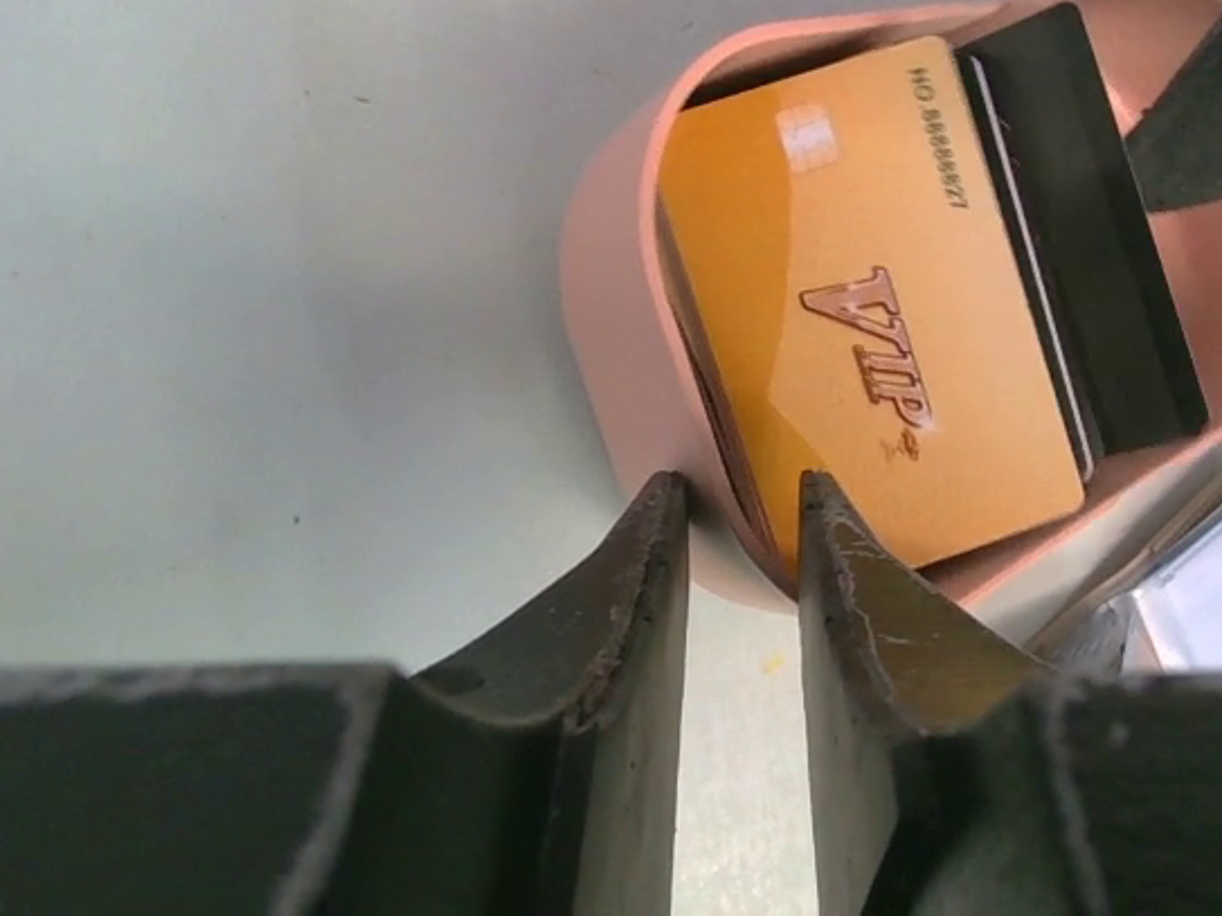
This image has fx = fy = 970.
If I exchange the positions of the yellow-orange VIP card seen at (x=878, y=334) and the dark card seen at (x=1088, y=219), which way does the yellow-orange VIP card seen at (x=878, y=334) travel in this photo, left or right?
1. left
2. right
2.
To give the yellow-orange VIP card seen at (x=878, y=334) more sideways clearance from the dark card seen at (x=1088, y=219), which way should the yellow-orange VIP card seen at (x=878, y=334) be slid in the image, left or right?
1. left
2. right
1.
